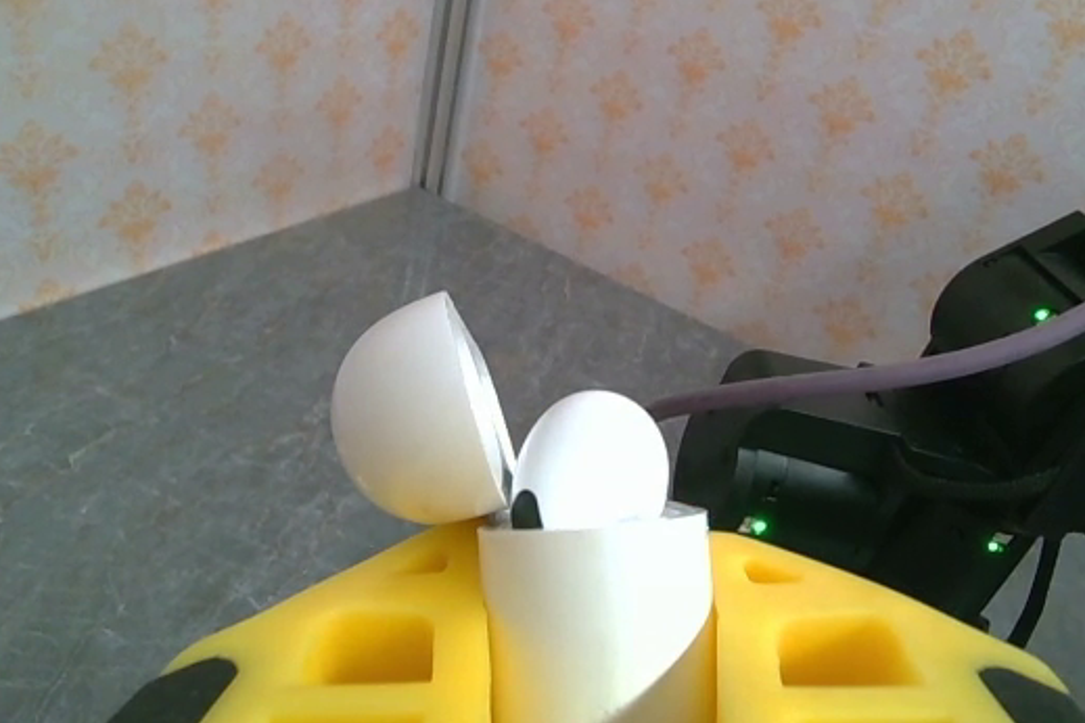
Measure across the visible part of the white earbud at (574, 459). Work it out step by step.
Actual size ≈ 1.5 cm
Endpoints: (519, 459), (667, 459)
Size in the image = 667 - 519 = 148 px
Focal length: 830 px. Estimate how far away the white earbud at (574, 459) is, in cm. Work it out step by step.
Distance = focal length * actual size / size in the image = 830 * 1.5 / 148 = 8.4 cm
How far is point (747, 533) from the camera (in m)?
0.264
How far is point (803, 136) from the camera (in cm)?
73.3
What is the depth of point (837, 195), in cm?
73.3
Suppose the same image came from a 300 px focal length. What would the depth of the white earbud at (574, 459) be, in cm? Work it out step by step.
Distance = focal length * actual size / size in the image = 300 * 1.5 / 148 = 3.0 cm
